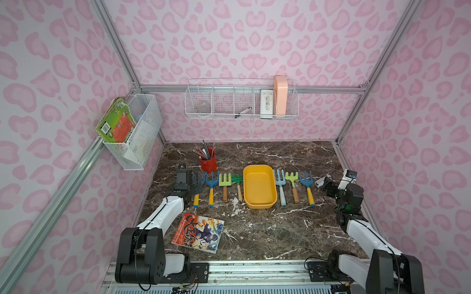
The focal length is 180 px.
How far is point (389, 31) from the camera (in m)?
0.791
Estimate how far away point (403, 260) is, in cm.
43.9
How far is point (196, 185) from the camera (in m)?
0.833
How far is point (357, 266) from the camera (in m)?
0.550
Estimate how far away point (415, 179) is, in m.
0.746
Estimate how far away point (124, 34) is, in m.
0.792
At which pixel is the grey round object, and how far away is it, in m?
(203, 108), 0.990 m
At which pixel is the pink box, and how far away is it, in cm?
(281, 82), 83.5 cm
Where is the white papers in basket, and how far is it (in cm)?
(137, 151), 83.7 cm
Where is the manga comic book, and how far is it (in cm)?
(198, 232), 84.6 cm
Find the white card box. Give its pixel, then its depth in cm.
(266, 96), 93.5 cm
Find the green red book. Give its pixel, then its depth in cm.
(117, 124), 73.7 cm
